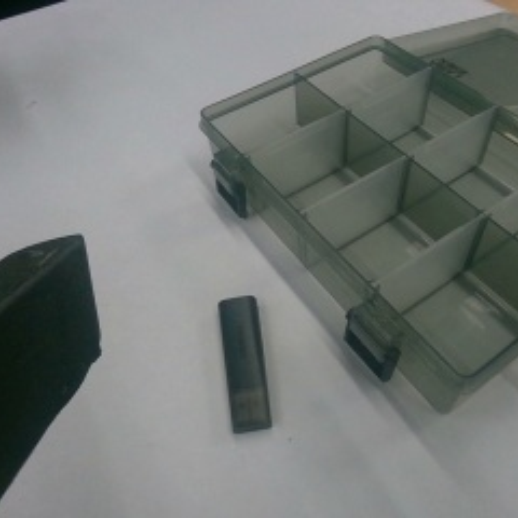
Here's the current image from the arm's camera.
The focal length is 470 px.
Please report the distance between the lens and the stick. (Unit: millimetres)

201 mm

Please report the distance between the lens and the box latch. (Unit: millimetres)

186 mm

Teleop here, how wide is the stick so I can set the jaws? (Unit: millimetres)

17 mm

